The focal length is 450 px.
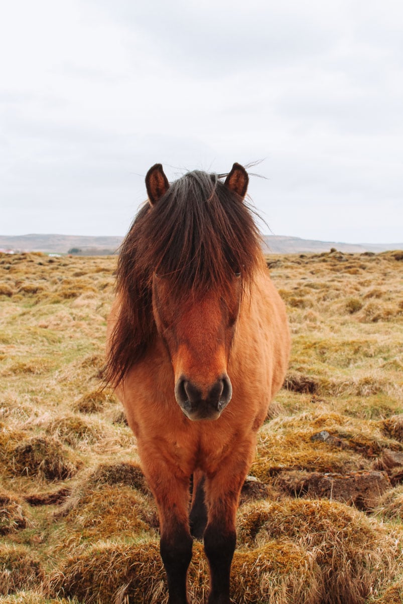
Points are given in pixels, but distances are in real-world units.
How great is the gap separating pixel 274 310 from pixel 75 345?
6308 mm

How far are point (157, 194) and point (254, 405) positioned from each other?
1.39 m

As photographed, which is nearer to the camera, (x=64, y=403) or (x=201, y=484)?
(x=201, y=484)

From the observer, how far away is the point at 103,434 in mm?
5379

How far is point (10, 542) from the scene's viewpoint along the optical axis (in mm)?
3455

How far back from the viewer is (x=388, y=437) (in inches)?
193

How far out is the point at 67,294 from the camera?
16281mm

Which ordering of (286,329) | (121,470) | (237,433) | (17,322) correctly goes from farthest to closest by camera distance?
(17,322), (286,329), (121,470), (237,433)

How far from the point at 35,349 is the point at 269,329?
6.99 metres

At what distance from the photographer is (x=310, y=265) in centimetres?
2856

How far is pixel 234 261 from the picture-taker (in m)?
2.37

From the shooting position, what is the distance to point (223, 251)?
7.63ft

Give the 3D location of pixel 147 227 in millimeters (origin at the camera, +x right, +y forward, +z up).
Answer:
(-291, 2443, 403)

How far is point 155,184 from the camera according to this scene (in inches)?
99.0

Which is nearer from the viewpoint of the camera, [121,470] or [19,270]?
[121,470]

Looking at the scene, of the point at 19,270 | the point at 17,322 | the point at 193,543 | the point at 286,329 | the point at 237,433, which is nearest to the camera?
the point at 237,433

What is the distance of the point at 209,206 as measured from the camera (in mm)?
2377

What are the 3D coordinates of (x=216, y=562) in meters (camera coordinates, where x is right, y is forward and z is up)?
(0.09, 2.67, -1.53)

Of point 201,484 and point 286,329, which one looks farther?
point 286,329

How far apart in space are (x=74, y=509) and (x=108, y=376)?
147cm

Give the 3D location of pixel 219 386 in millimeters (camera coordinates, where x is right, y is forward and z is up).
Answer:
(80, 2004, -373)

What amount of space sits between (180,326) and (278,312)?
10.1 feet

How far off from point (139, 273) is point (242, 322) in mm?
781
